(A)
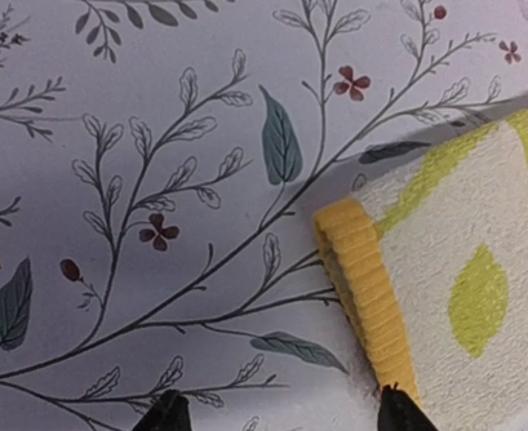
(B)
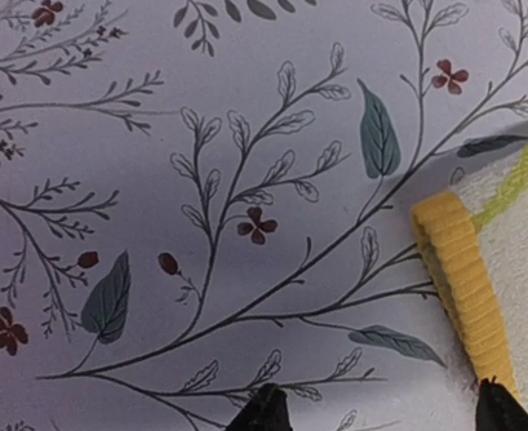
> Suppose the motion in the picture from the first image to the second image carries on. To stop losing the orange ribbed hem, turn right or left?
Right.
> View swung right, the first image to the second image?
No.
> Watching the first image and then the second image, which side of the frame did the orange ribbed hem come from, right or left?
Left.
